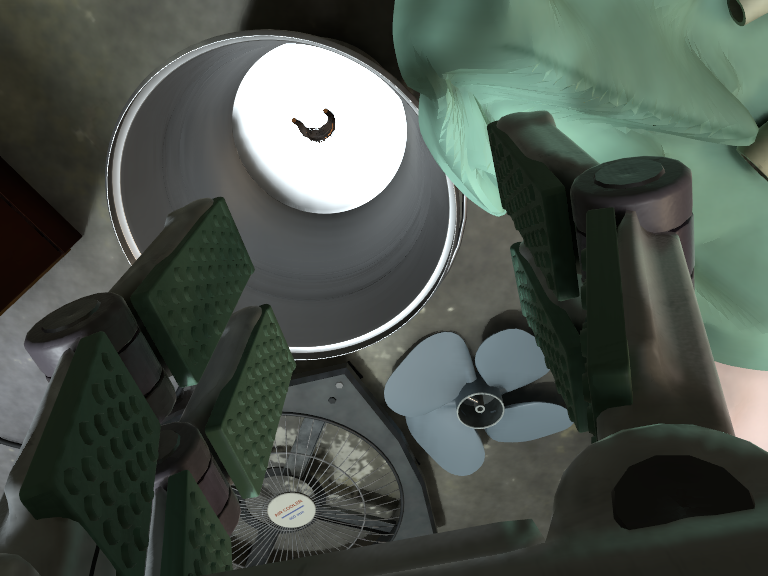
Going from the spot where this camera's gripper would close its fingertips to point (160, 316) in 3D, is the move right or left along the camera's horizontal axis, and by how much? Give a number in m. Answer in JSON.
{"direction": "left", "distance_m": 0.037}

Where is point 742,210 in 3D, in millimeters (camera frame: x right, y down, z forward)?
(151, -33, 244)

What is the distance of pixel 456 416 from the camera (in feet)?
2.86

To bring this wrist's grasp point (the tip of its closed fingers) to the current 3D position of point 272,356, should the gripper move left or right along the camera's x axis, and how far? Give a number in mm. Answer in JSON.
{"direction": "left", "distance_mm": 26}

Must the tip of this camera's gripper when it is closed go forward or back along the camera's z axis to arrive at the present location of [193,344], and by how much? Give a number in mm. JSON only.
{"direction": "back", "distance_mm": 23}

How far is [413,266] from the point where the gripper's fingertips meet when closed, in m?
0.41

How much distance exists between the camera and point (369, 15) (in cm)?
62.1

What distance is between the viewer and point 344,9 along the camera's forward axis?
2.030ft

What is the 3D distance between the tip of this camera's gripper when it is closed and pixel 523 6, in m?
0.12

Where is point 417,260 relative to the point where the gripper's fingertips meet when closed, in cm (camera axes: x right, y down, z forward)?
(3.2, -2.5, 40.7)

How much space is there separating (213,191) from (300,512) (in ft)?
1.67

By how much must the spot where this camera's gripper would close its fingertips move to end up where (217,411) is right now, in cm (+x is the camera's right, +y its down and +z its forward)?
(-3.2, 2.4, -1.5)

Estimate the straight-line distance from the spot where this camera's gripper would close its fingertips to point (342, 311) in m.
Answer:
0.44

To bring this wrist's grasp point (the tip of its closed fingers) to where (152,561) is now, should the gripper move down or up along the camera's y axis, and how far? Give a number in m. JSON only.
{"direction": "down", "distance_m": 0.041}

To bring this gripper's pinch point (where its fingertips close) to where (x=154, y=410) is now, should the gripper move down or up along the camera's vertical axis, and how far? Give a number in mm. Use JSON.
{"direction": "down", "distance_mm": 21}

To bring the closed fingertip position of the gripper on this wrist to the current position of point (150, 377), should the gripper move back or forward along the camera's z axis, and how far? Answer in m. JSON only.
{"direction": "back", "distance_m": 0.032}

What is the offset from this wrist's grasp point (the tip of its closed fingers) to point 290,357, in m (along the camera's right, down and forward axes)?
(-0.024, 0.019, 0.025)

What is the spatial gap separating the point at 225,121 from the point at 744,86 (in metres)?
0.55

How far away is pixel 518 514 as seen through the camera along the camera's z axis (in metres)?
1.02

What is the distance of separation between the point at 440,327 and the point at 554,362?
0.71 m
